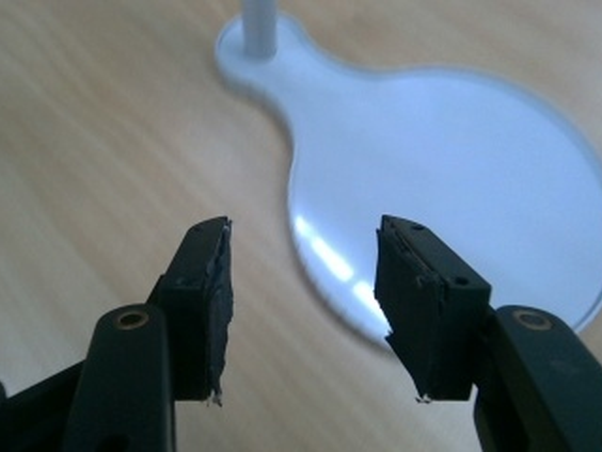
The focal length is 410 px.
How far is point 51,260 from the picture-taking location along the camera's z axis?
217mm

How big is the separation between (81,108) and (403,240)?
24.3 cm

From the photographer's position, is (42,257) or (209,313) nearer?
(209,313)

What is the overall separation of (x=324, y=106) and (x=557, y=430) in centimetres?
21.7

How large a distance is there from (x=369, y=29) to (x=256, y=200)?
0.478 feet

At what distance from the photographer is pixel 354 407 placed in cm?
19.6

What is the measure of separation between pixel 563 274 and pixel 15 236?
294 millimetres

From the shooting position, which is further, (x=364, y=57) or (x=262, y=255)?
(x=364, y=57)

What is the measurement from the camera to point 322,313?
0.690 ft

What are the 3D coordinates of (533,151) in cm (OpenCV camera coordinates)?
(12.8, -4.1, 23.6)

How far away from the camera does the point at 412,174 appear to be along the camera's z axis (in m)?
0.23

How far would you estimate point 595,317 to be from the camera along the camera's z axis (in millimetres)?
214

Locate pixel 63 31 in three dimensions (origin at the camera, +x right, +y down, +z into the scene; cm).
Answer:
(-16.9, -13.8, 27.5)

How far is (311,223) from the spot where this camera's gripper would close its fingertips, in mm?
106

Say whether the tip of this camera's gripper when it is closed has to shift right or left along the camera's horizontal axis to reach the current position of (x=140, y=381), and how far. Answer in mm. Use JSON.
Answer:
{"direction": "left", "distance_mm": 22}

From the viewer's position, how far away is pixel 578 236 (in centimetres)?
22.0

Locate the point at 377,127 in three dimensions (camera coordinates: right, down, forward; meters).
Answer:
(0.044, -0.057, 0.241)

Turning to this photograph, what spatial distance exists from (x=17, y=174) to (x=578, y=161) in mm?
323

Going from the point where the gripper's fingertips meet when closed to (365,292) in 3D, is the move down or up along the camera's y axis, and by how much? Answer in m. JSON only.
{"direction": "down", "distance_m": 0.026}

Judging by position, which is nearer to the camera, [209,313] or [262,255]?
[209,313]

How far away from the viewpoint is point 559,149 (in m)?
0.24

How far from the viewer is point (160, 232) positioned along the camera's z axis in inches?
8.83

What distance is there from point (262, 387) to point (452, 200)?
0.456 ft

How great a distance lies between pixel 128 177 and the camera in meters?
0.24

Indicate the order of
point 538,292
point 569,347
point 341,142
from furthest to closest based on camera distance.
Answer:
point 341,142, point 538,292, point 569,347

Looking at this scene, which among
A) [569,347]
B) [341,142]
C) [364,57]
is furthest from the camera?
[364,57]

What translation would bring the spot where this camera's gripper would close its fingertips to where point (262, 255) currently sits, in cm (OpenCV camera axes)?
(-2.1, 0.9, 10.8)
